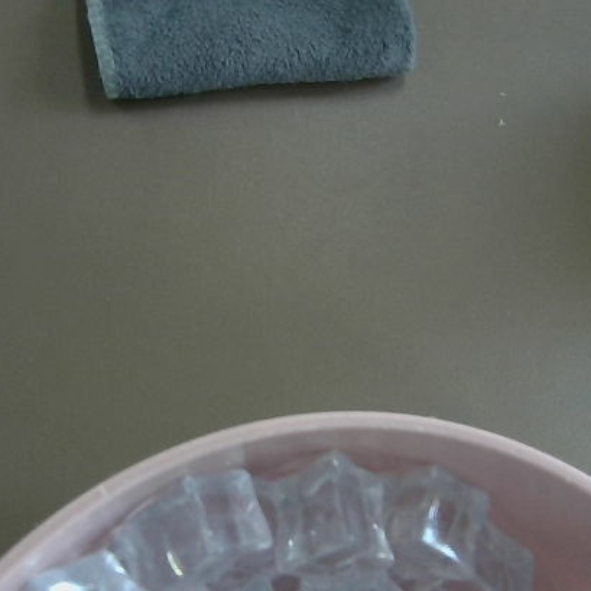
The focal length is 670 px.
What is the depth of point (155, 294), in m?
0.241
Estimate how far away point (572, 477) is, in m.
0.142
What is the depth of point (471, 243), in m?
0.261
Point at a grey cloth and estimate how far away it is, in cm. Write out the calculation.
Location: (252, 44)
Opposite edges: (91, 50), (415, 50)
Apparent size = 415 - 91 = 324 px
Physical size ~ 12.3 cm
Distance = focal length * physical size / apparent size = 670 * 12.3 / 324 = 25.4 cm
